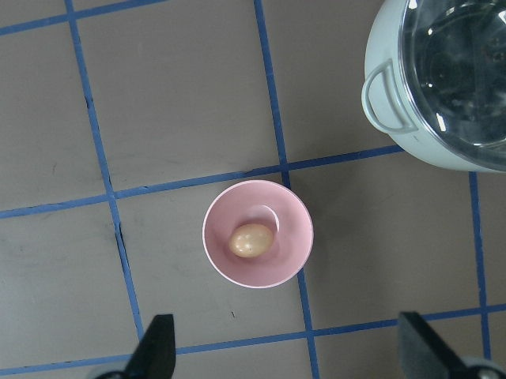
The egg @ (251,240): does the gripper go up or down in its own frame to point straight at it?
down
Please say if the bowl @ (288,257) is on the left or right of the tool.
right
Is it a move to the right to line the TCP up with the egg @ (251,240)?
no
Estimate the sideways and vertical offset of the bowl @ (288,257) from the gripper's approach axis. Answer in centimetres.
3.0 centimetres right; 6.1 centimetres down
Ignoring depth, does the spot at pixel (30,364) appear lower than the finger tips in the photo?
yes
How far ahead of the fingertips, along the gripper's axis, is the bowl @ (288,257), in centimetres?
30.7 centimetres
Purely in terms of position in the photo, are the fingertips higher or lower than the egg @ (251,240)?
lower
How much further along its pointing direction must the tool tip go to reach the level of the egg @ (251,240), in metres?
0.300 metres
